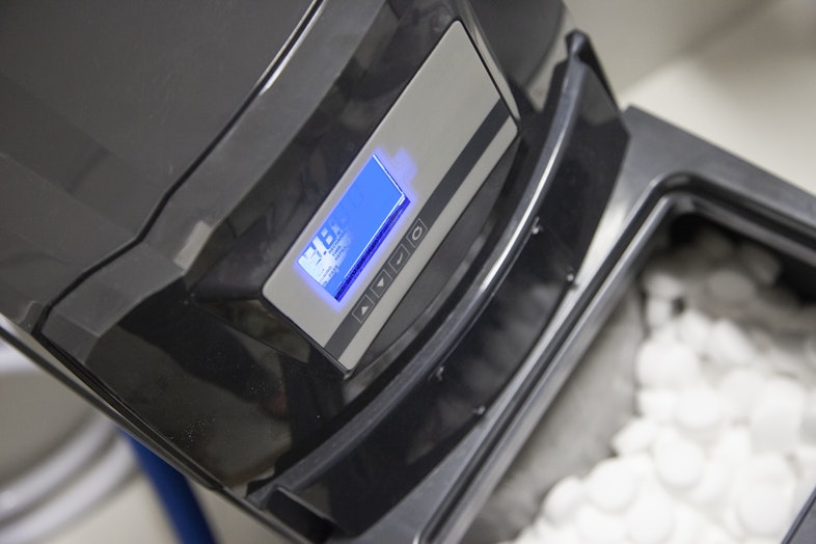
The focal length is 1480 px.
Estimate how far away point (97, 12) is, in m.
0.498
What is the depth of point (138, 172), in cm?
51.1
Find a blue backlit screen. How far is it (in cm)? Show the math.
Location: (354, 229)
Edge pixels: (320, 283), (388, 174)
Size in the image = sqrt((388 - 320)^2 + (283 - 174)^2) = 128 px
Real size ≈ 4.8 cm
Distance = focal length * real size / size in the image = 1480 * 4.8 / 128 = 55.5 cm
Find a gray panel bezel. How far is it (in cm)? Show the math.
Location: (400, 153)
Edge pixels: (313, 340), (478, 56)
Size in the image = sqrt((478 - 313)^2 + (340 - 56)^2) = 328 px
Real size ≈ 12.7 cm
Distance = focal length * real size / size in the image = 1480 * 12.7 / 328 = 57.3 cm
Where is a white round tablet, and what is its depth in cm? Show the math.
Location: (765, 509)
Edge pixels: (736, 505), (790, 515)
Size in the image = sqrt((790 - 736)^2 + (515 - 505)^2) = 55 px
Real size ≈ 2.5 cm
Distance = focal length * real size / size in the image = 1480 * 2.5 / 55 = 67.3 cm
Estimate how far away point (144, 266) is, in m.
0.518
